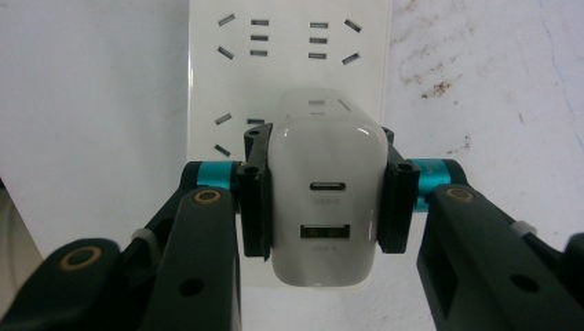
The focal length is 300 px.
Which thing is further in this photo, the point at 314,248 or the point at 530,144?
the point at 530,144

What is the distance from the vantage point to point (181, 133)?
0.163 m

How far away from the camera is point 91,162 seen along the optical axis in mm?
165

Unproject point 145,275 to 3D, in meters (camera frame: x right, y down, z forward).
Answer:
(-0.030, 0.022, 0.060)

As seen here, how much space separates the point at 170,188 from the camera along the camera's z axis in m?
0.166

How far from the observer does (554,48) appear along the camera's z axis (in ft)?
0.506

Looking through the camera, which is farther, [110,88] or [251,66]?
[110,88]

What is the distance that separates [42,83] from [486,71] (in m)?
0.238

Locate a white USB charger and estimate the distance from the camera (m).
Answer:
(324,207), 0.085 m

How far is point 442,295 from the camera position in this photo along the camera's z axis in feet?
0.222

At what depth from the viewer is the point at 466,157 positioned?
0.161 m

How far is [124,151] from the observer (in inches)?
6.47

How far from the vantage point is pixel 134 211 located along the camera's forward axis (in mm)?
168

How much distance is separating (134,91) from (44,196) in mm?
80

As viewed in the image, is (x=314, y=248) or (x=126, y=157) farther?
(x=126, y=157)

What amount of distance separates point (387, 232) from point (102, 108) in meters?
0.159

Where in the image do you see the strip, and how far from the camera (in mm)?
(289, 62), 129 mm

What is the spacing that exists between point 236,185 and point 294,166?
0.017 meters

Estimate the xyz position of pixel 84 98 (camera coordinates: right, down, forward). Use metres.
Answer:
(-0.113, -0.036, 0.162)
